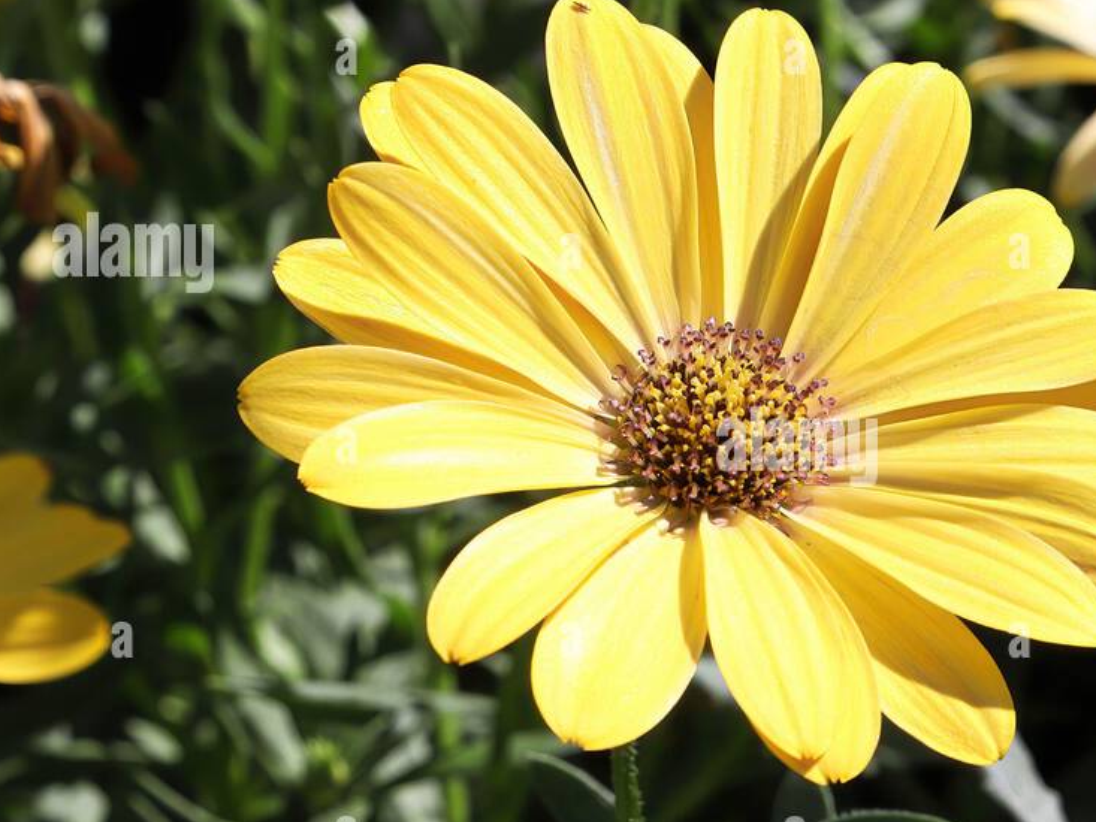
Hey, which is nearer the camera, point <54, 620> or point <428, 114>? Use a full sentence. Answer: The nearer to the camera, of point <54, 620> and point <428, 114>, is point <428, 114>.
Estimate the distance from the camera to the yellow petal located at <1005, 351>. Measure in centimetres. Use a full sentence. Answer: Looking through the camera, the yellow petal located at <1005, 351> is about 20.2cm away.
Range to the flower center disc located at <719, 422>, in centimetres? Use a full sentence. Answer: The flower center disc located at <719, 422> is at a depth of 21.3cm.
What's the as-the-crow-flies distance from the yellow petal located at <1005, 351> to the flower center disc located at <719, 422>, in centimetres? Use a full sentence. Answer: The segment joining the yellow petal located at <1005, 351> and the flower center disc located at <719, 422> has a length of 2.1cm.
From the camera, how far is point <23, 153>, in centimetres? Tell me briefly. Answer: Point <23, 153> has a depth from the camera of 23.3cm.
I'd like the distance from the camera to point <861, 461>. Measure in centimetres. Answer in a sentence. Answer: The distance from the camera to point <861, 461> comes out to 21.1cm.
How far is point <54, 620> to point <861, 461>, in centimetres? Tell me briefly. Answer: From point <54, 620> to point <861, 461> it is 6.4cm.
If you stretched a string from point <23, 153> straight to point <428, 114>, how long would it be, in centimetres? Tell me briefly. Answer: Going straight from point <23, 153> to point <428, 114> covers 4.8cm.
